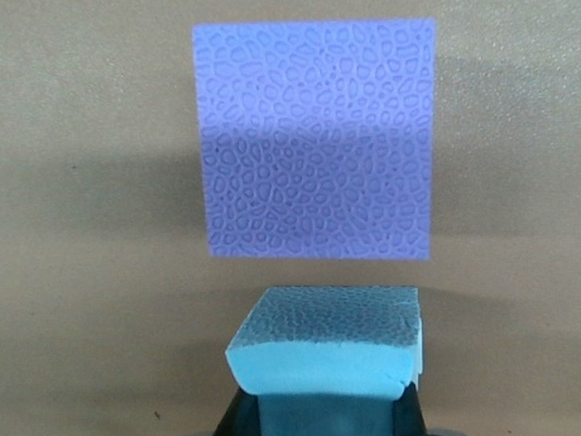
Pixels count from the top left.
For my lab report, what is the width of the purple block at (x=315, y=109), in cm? around 8 cm
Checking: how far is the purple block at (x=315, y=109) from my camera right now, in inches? around 7 in
